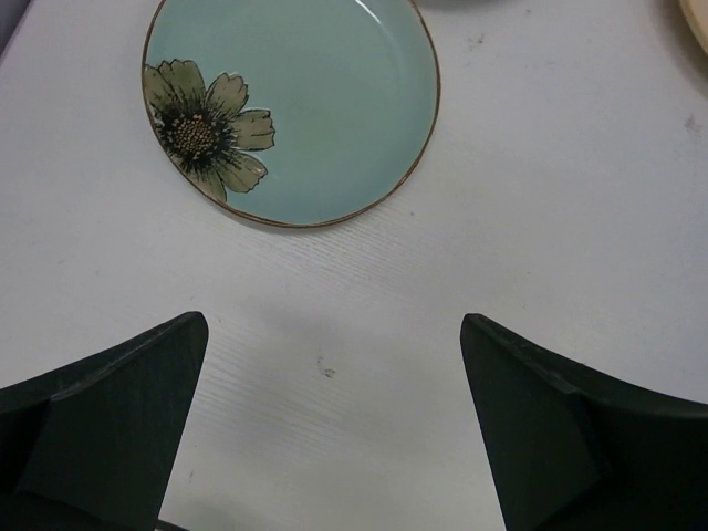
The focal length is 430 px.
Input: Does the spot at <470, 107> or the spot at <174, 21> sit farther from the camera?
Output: Between the spot at <470, 107> and the spot at <174, 21>, the greater distance from the camera belongs to the spot at <470, 107>.
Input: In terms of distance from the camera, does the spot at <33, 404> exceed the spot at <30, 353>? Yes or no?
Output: no
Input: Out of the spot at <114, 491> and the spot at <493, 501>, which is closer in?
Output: Of the spot at <114, 491> and the spot at <493, 501>, the one in front from the camera's view is the spot at <114, 491>.
